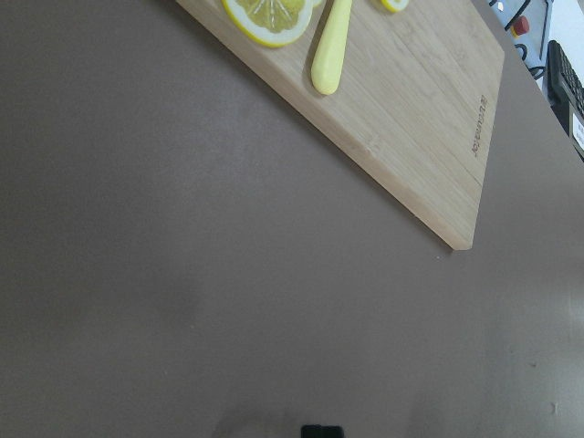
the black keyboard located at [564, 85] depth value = 84.3 centimetres
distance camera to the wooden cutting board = 33.2 centimetres
